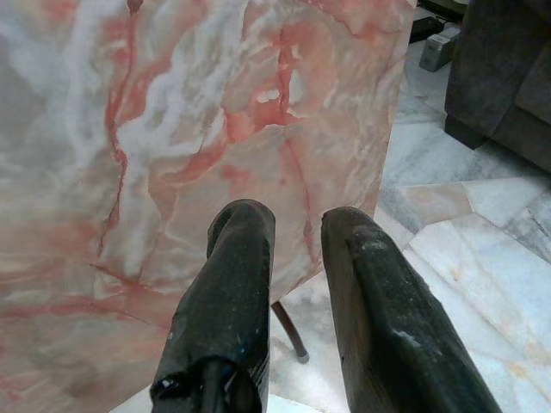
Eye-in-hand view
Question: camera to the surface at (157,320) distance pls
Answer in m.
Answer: 0.46 m

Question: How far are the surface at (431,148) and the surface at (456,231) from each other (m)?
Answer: 0.32 m

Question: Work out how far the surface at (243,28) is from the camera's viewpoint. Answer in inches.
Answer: 11 in

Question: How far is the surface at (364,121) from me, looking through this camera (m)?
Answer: 0.43 m

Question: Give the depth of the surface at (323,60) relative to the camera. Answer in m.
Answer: 0.33 m

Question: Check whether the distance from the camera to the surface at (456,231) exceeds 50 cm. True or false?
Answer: true

